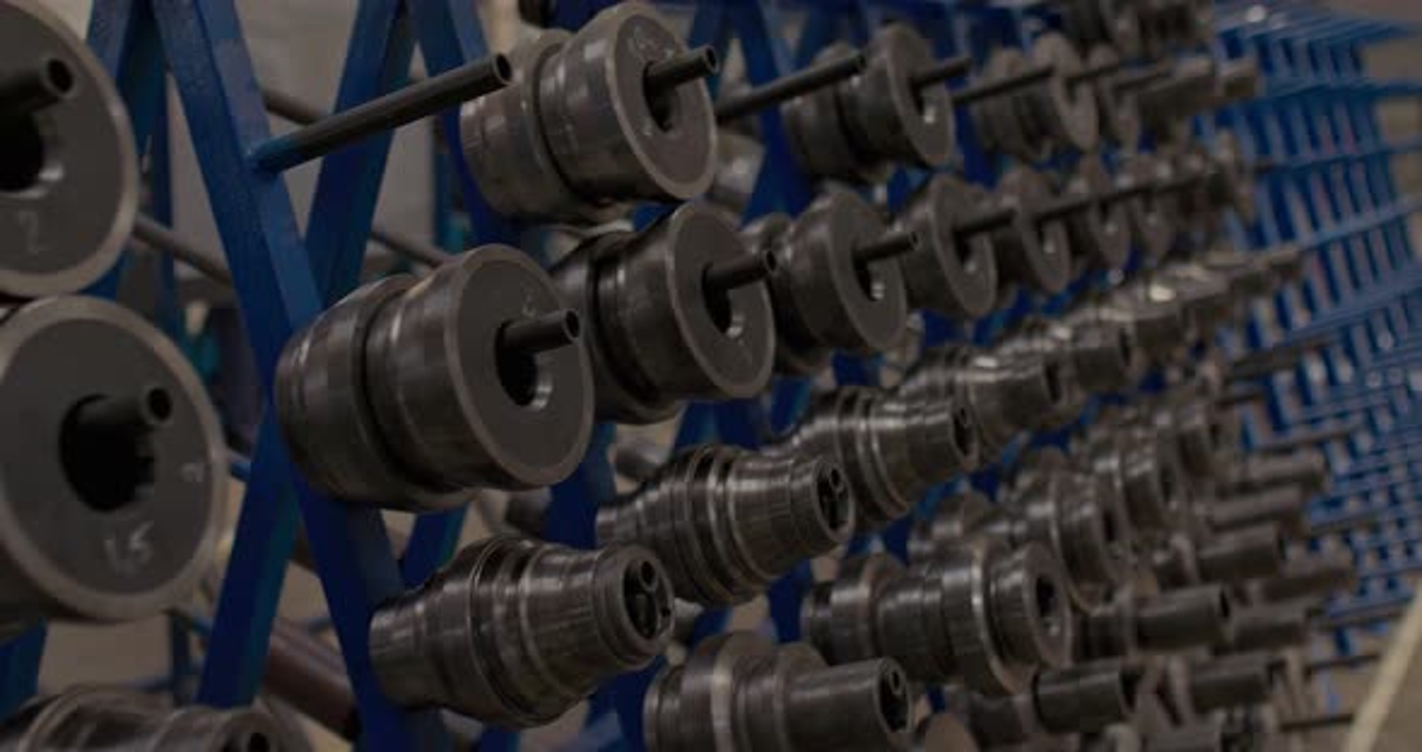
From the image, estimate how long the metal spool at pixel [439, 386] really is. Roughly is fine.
close to 0.17 m
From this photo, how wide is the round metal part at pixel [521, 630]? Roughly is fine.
About 0.10 m.
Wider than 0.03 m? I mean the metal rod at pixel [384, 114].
no
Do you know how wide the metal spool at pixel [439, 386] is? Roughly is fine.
That'd be about 0.12 m.
